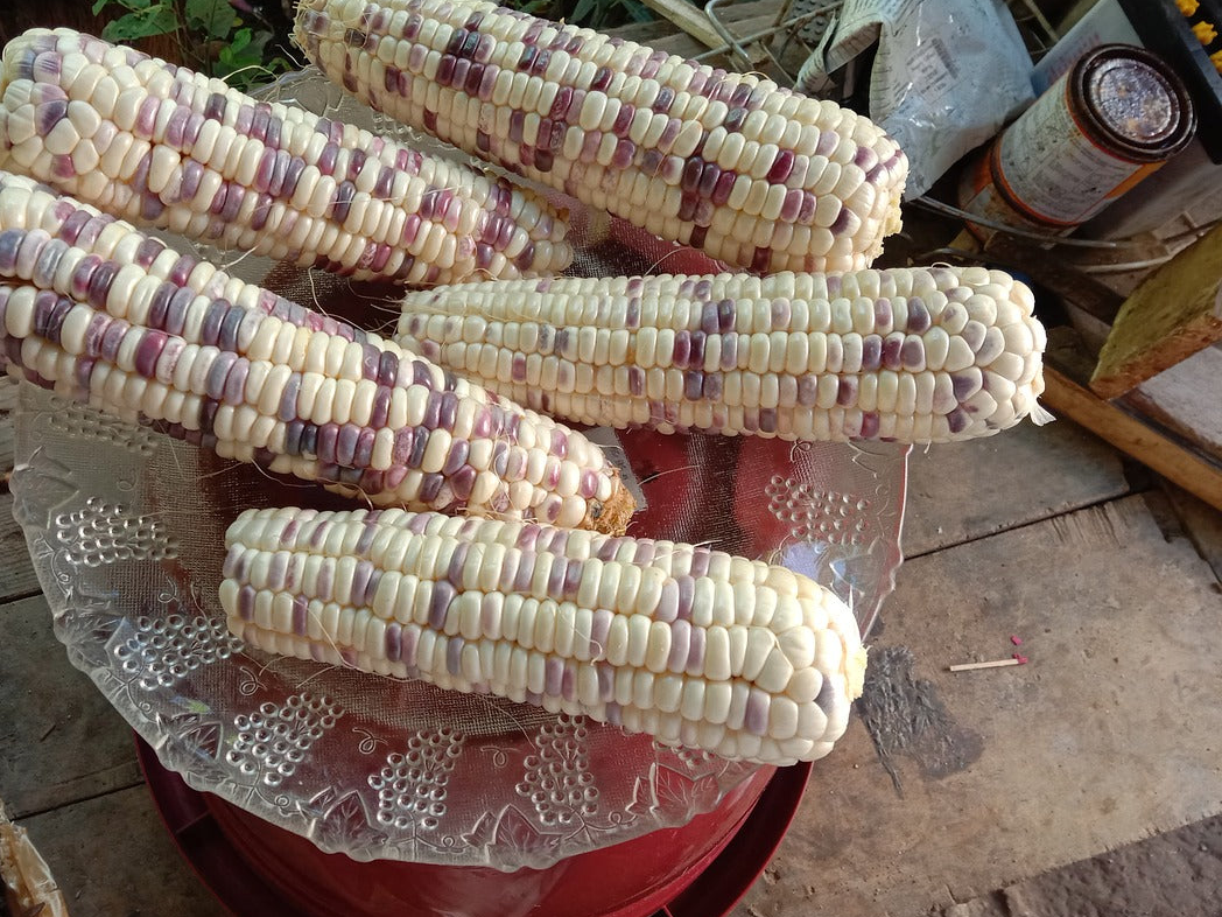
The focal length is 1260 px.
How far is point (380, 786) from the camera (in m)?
0.356
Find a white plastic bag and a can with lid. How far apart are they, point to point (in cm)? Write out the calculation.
White plastic bag: pixel (928, 49), depth ≈ 49.5 cm
Can with lid: pixel (1082, 142), depth ≈ 45.1 cm
Difference in the image plane ≈ 6.0 cm
Depth difference = 49.5 - 45.1 = 4.4 cm
Straight-line distance = sqrt(difference in the image plane^2 + depth difference^2) = sqrt(6.0^2 + 4.4^2) = 7.4 cm
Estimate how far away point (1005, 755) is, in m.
0.447
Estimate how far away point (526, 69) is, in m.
0.413
